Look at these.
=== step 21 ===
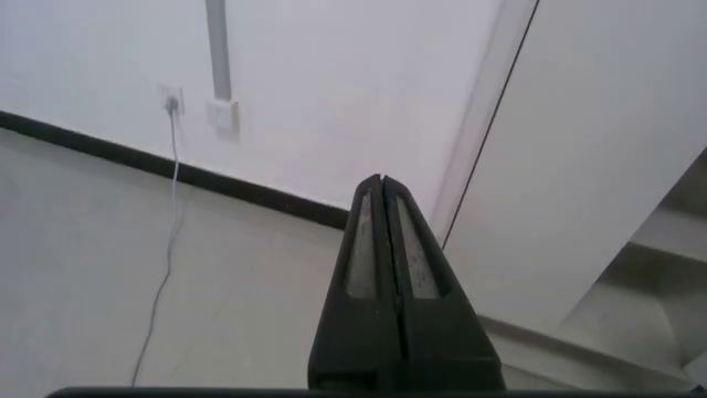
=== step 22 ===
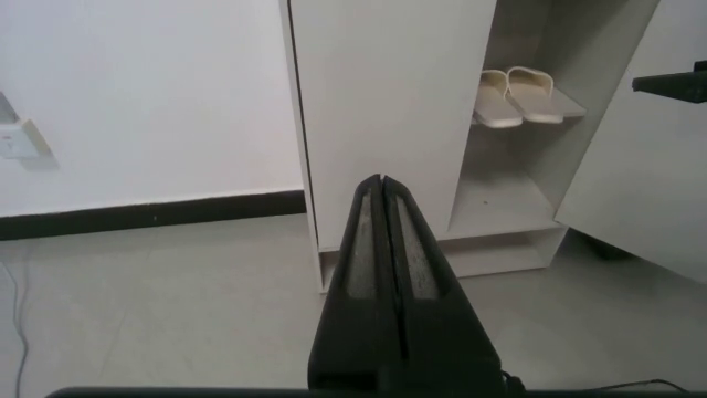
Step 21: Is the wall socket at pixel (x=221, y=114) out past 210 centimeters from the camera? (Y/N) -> N.
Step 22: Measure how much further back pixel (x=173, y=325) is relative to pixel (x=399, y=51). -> 27.8 centimeters.
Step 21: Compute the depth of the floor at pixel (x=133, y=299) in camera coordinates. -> 84.9 centimeters.
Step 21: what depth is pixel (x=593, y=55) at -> 42.5 centimeters.
